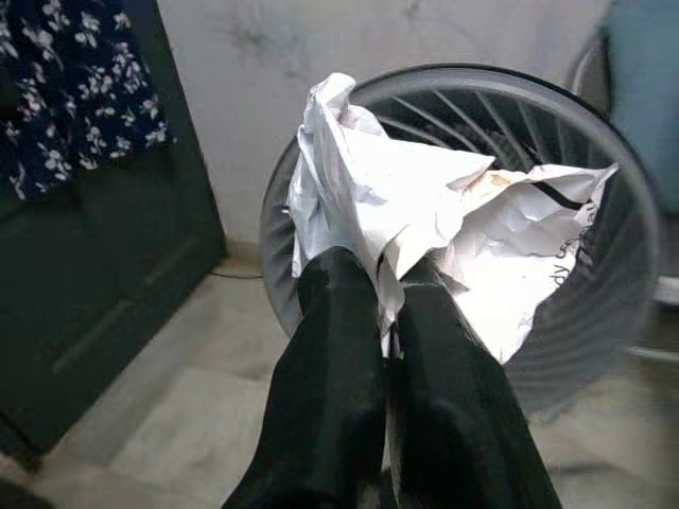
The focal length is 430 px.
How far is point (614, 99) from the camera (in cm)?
82.7
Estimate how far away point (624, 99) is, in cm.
81.2
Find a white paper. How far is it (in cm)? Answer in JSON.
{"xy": [373, 195], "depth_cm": 7.9}
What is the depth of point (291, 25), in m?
1.040
